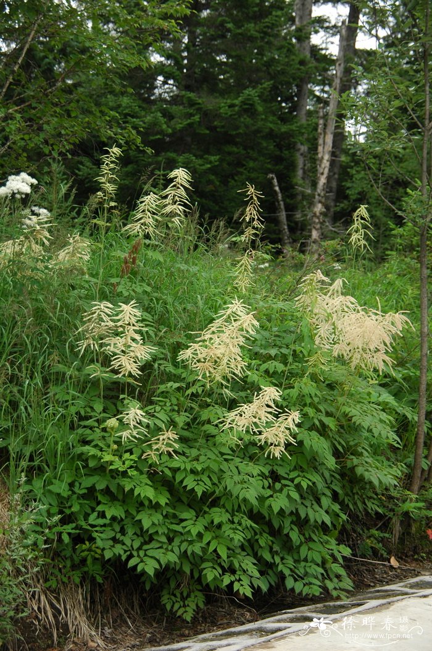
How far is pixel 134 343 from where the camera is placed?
12.8 ft

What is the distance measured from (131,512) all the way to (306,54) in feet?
54.8

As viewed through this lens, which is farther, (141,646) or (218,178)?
(218,178)

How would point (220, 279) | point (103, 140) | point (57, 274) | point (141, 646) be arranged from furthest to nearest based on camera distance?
point (103, 140)
point (220, 279)
point (57, 274)
point (141, 646)

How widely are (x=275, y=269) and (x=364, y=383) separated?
199cm

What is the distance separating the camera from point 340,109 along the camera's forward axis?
17.7 feet

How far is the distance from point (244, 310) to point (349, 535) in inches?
81.9

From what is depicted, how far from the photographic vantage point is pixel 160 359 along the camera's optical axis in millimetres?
4465

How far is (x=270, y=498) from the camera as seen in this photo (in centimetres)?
377

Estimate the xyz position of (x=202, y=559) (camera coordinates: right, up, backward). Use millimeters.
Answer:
(-83, -1398, -3750)

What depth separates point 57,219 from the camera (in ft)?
18.9

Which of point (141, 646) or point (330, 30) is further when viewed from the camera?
point (330, 30)

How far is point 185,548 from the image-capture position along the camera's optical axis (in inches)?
143

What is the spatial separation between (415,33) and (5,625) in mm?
5285

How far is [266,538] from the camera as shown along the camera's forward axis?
3936 millimetres

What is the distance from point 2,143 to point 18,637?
289 inches

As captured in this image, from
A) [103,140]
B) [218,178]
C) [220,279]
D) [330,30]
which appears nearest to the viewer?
[220,279]

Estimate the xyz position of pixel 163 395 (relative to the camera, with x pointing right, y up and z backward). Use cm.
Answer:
(-34, -46, -411)

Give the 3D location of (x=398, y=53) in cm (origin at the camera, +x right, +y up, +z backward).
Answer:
(150, 223, -515)

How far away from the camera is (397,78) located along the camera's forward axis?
200 inches

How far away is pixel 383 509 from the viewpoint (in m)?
4.83

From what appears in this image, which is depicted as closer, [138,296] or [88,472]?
[88,472]

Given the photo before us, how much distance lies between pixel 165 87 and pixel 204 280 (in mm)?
12453
